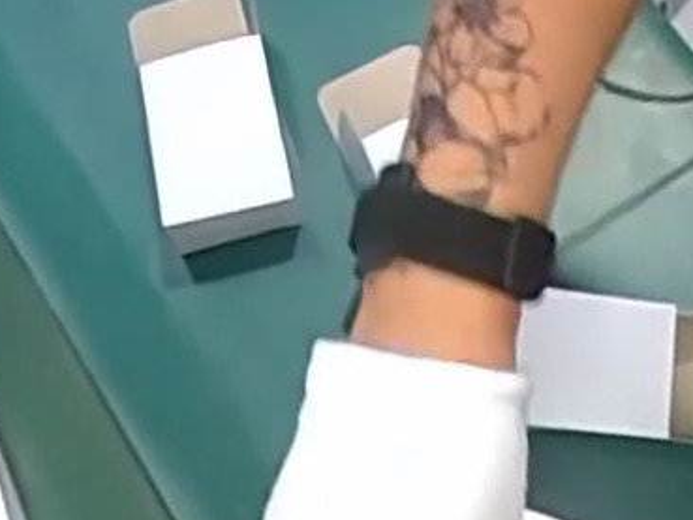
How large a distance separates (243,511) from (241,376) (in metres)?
0.066

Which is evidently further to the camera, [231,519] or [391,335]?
[231,519]

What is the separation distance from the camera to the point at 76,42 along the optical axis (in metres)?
0.738

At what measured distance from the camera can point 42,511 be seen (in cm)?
65.1

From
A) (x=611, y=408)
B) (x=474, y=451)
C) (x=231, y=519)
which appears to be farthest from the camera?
(x=231, y=519)

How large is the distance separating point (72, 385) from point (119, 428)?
31 millimetres

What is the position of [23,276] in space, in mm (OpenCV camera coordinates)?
(-159, 8, 674)

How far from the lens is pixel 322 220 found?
26.78 inches

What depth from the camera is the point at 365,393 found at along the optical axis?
0.383 metres

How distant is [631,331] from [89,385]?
0.266 metres

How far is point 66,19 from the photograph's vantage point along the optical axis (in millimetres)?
741

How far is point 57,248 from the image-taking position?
0.682 m

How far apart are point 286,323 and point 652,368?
0.622 ft

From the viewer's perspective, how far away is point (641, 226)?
2.153 ft

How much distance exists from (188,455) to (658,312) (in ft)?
0.791

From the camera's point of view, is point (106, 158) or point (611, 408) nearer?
point (611, 408)

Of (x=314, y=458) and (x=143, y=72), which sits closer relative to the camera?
(x=314, y=458)

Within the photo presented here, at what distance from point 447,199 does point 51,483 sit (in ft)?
1.129

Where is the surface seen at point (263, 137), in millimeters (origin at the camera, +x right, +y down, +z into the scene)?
(-39, -59, 640)

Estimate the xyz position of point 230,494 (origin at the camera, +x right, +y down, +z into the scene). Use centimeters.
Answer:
(-5.7, 11.5, 66.5)

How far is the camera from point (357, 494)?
382 millimetres

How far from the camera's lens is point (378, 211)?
0.397 m

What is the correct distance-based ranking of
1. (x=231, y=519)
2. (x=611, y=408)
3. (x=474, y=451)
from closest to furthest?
(x=474, y=451) → (x=611, y=408) → (x=231, y=519)
